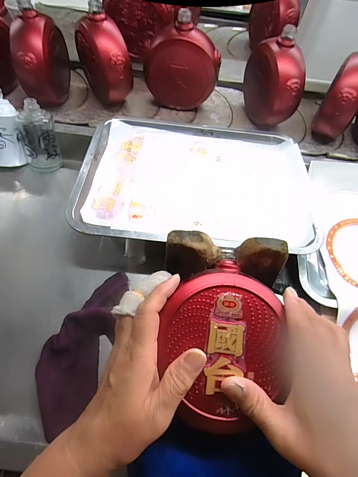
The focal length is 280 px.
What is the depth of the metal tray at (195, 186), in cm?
43.6
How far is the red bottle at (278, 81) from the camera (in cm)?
52.0
